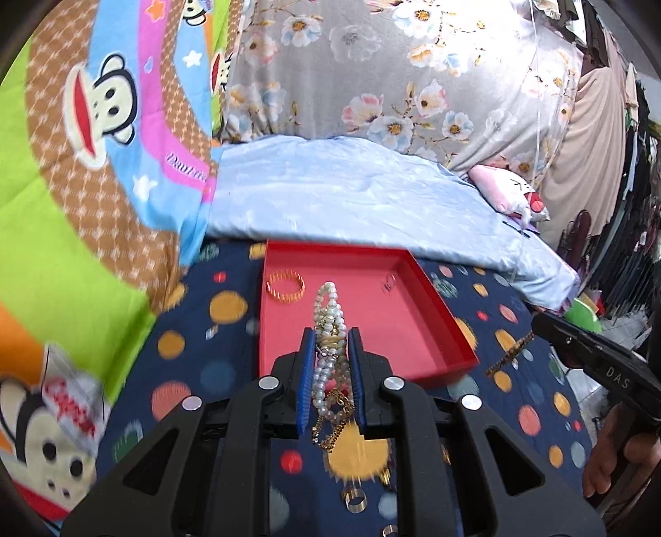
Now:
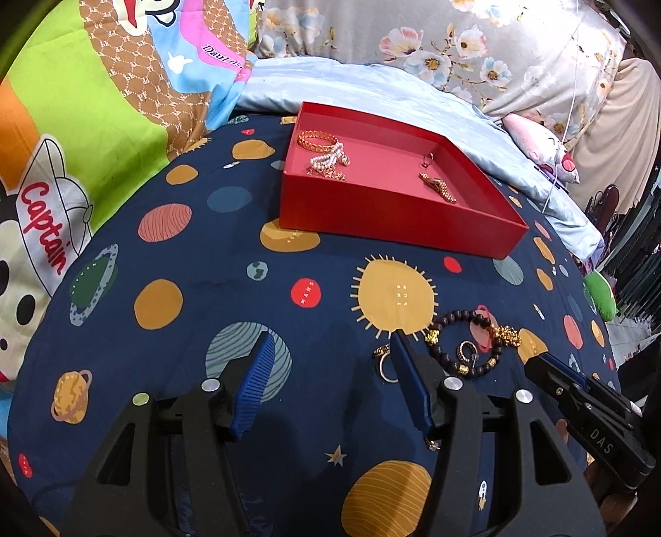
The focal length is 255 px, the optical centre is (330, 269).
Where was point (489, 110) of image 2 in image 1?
[454, 166]
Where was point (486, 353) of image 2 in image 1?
hidden
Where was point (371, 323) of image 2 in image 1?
[339, 476]
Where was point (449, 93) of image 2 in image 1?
[413, 155]
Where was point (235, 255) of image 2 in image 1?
hidden
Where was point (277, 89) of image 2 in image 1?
[242, 211]
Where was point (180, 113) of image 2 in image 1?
[155, 264]
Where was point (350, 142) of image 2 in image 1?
[316, 274]
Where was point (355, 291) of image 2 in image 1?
[326, 454]
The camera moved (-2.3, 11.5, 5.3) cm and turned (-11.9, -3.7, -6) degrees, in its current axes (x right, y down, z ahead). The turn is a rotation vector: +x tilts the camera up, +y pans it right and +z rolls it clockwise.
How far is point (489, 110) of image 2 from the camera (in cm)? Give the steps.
Match in image 1: (454, 166)
Lens distortion: too large to triangulate
Estimated depth ~ 90.3 cm
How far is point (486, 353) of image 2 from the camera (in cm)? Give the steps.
Match in image 1: hidden, so can't triangulate
Estimated depth ~ 16.1 cm
